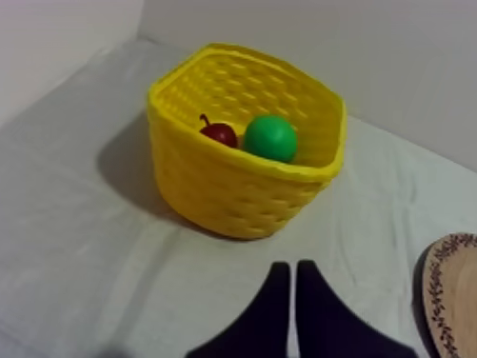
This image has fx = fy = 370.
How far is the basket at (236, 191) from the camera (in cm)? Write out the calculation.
True size ~ 17.8 cm
Edges: (148, 106), (331, 179)
Apparent size = sqrt((331 - 148)**2 + (179 - 106)**2) = 197 px
Depth = focal length * true size / apparent size = 370 * 17.8 / 197 = 33.4 cm
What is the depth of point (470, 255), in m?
0.473
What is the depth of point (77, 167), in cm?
37.9
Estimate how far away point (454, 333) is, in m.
0.355
